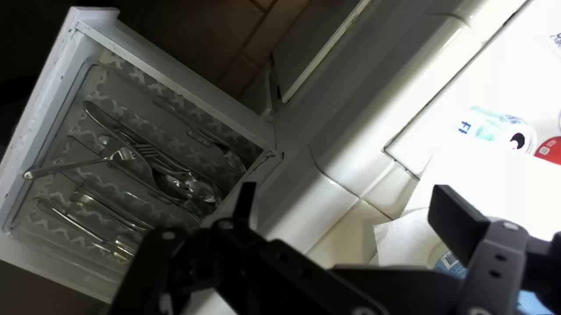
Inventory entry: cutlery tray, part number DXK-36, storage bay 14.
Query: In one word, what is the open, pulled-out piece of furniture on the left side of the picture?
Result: Drawer
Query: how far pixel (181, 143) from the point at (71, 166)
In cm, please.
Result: 17.5 cm.
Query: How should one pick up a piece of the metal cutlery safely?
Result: Grasp it by the handle.
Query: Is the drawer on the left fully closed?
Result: No, it is open.
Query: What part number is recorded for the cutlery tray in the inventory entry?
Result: The recorded part number is DXK-36.
